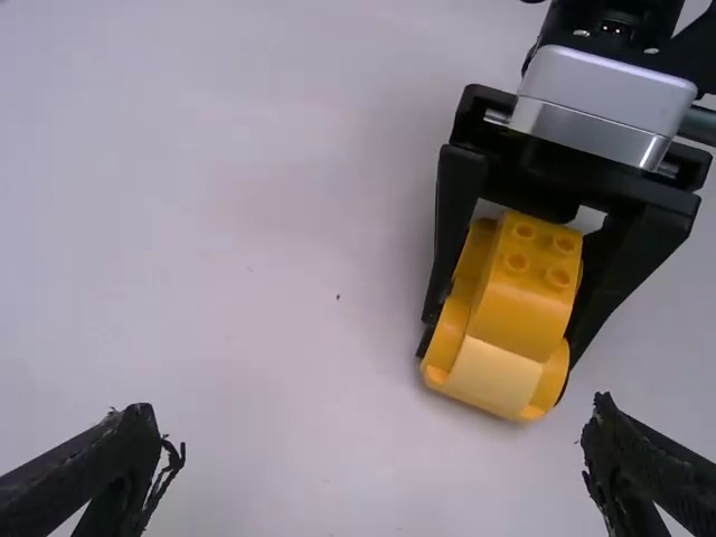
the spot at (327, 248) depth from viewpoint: 23.6 cm.
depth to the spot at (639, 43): 18.6 cm.
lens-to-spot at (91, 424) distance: 18.1 cm.
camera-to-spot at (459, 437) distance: 18.7 cm.
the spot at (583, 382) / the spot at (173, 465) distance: 18.4 cm.
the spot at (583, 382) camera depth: 20.4 cm.
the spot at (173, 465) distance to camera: 17.4 cm.
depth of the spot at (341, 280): 22.6 cm.
